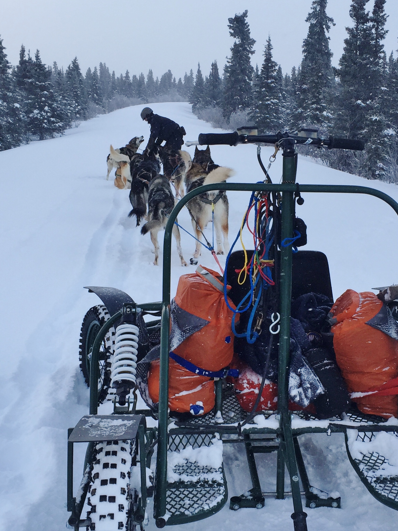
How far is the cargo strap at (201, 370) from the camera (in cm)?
288.1
